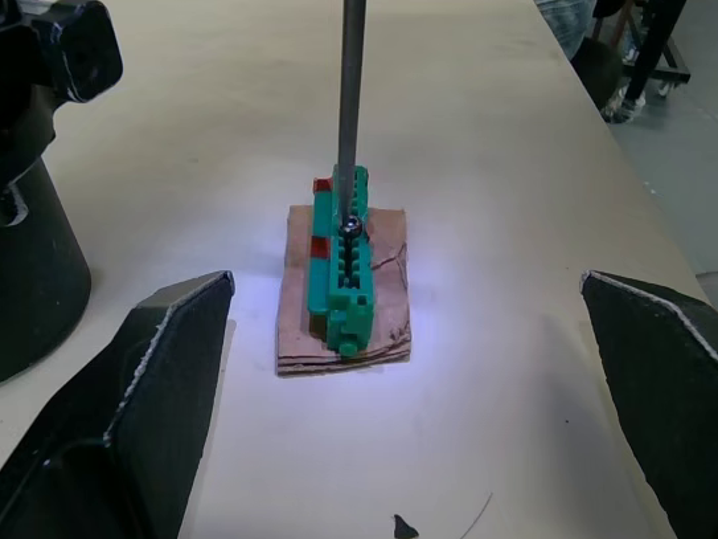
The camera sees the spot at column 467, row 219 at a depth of 5.8 inches.
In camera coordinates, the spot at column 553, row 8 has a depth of 31.6 inches.
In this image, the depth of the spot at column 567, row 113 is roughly 7.8 inches.
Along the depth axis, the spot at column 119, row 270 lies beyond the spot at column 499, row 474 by 1.2 inches.
